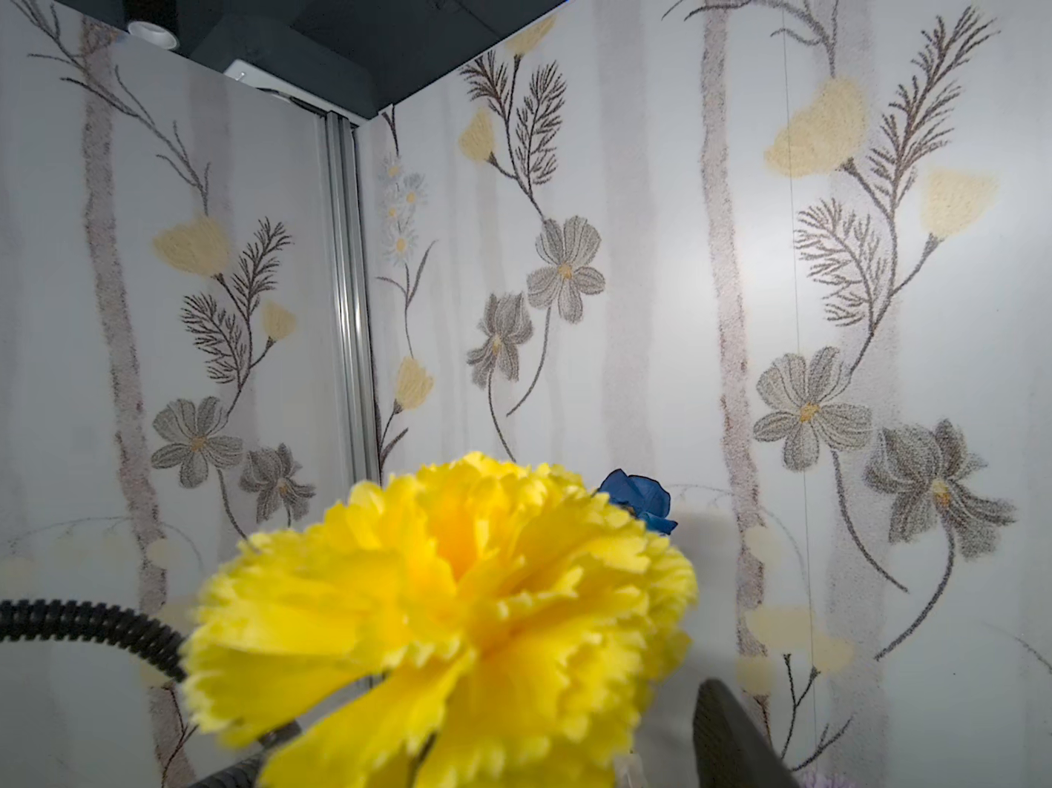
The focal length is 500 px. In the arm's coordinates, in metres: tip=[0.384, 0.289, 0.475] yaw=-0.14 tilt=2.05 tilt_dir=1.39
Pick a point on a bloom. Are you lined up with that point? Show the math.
Bloom: at (449, 654)
Where the gripper would land if lowered vertically: (557, 718)
Error right in the picture ≈ -0.014 m
Error up in the picture ≈ -0.024 m, ignoring height (the point only appears above the landing spot because of the viewpoint)
Picture right, in the arm's axes = (cos(yaw), sin(yaw)) = (cos(-0.14), sin(-0.14)) = (0.990, -0.140)
Picture up, in the arm's axes = (-sin(yaw), cos(yaw)) = (0.140, 0.990)
Move = error right × picture right + error up × picture up = -0.014 × (0.990, -0.140) + (-0.024) × (0.140, 0.990) = (-0.017, -0.022) m
New position = tip + move = (0.384, 0.289) + (-0.017, -0.022) = (0.367, 0.267) m
Length of the move = √((-0.017)² + (-0.022)²) = 0.028 m
Lined up (within 0.02 m)? 0.028 ≥ 0.02, so no
